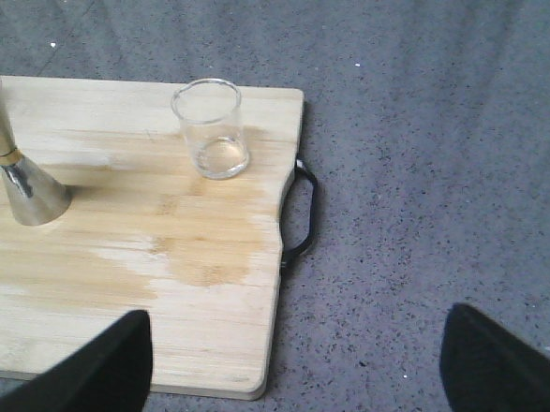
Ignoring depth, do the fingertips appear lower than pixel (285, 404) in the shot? no
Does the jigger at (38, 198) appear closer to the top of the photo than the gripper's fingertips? yes
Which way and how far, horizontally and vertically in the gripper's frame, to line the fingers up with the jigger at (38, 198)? 18.3 cm to the left / 3.2 cm down
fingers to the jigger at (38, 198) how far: 28.1 cm
